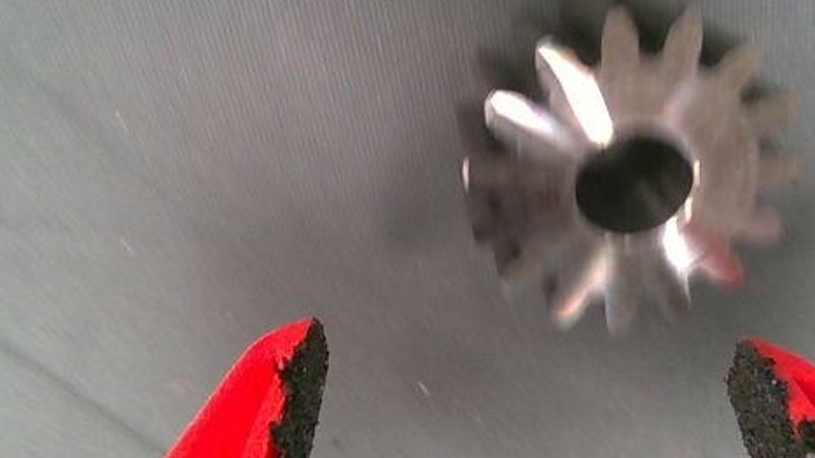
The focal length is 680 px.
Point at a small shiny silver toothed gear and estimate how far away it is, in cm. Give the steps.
Pixel: (623, 184)
Edges: (489, 240), (775, 92)
Size in pixels = √((775 - 489)² + (240 - 92)²) = 322 px
True size ≈ 4.9 cm
Depth = focal length × true size / size in pixels = 680 × 4.9 / 322 = 10.3 cm
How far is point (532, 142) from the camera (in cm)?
10.1
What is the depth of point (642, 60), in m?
0.097
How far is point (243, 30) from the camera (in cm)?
9.3
